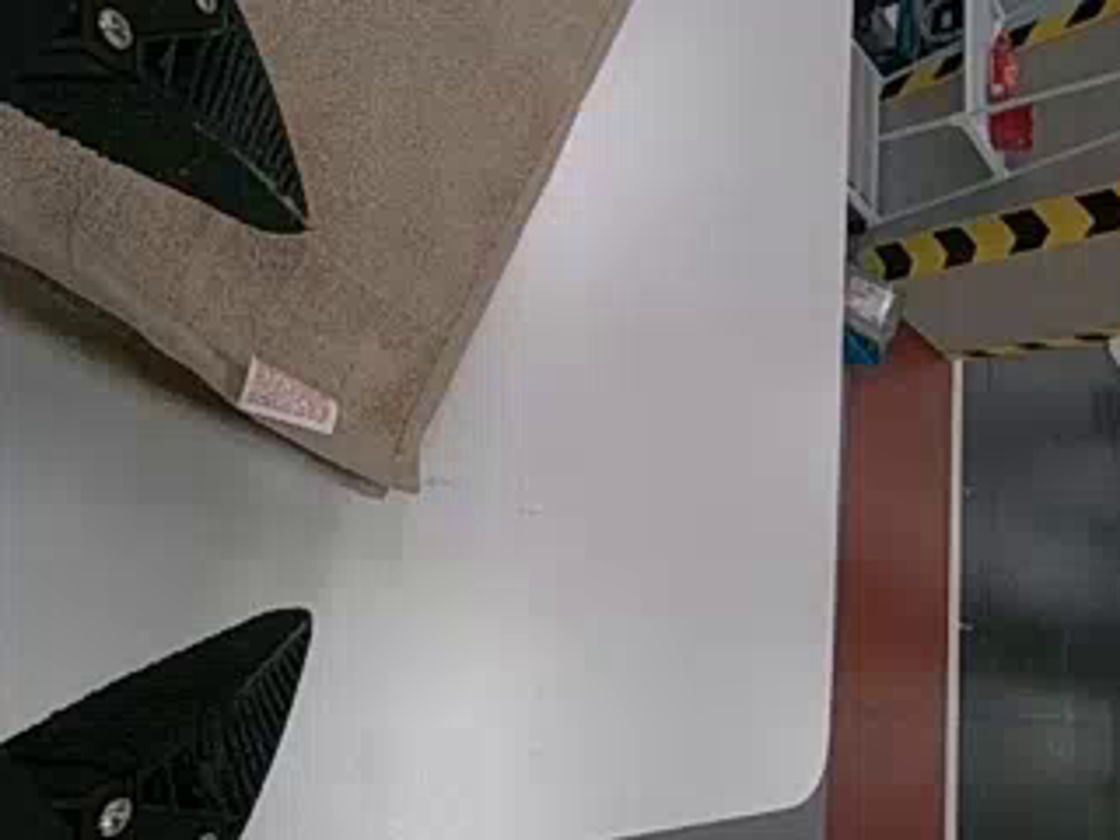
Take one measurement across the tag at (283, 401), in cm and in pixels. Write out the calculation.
Real span ≈ 2.7 cm
Edges: (244, 382), (331, 425)
Span in the image = √((331 − 244)² + (425 − 382)²) = 97 px
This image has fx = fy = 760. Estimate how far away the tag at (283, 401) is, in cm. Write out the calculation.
Depth = focal length × real span / span in the image = 760 × 2.7 / 97 = 21.2 cm
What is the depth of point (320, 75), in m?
0.267
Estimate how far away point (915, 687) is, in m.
2.444
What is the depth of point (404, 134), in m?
0.290
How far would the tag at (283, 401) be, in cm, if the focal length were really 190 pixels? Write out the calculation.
Depth = focal length × real span / span in the image = 190 × 2.7 / 97 = 5.3 cm
